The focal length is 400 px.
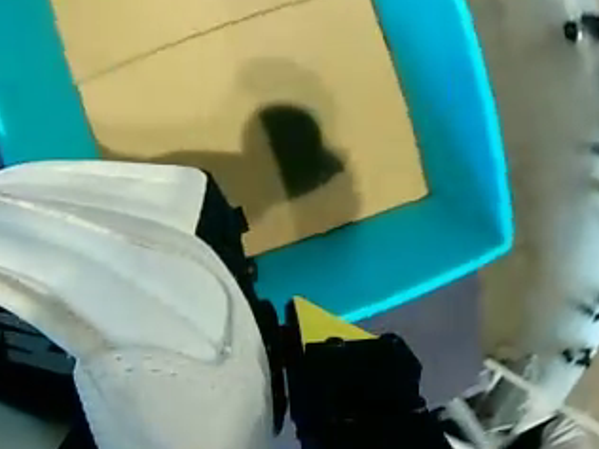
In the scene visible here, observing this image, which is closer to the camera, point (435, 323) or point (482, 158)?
point (482, 158)

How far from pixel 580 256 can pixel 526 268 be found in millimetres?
362

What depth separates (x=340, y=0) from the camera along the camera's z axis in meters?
0.314

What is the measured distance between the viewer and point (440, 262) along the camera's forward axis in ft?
0.890

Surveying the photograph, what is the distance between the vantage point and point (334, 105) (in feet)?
1.134

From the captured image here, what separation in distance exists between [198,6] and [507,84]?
4.015 feet

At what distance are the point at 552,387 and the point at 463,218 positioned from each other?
7.200ft

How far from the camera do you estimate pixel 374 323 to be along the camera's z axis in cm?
43.7

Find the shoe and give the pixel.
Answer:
(63,258)

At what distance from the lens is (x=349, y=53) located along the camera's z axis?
33.2cm

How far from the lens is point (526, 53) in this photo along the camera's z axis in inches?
45.29

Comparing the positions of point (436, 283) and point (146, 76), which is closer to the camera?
point (436, 283)

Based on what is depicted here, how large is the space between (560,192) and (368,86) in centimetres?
141.9

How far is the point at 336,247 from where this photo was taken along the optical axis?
353 millimetres

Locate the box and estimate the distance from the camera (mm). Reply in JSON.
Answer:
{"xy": [444, 50], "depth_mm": 242}

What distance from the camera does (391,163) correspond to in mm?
370

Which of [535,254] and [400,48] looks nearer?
[400,48]

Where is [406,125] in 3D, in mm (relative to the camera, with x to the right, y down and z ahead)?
(103, -90, 360)

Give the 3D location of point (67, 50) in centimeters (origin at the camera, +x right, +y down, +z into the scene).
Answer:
(-21.3, -15.4, 29.5)
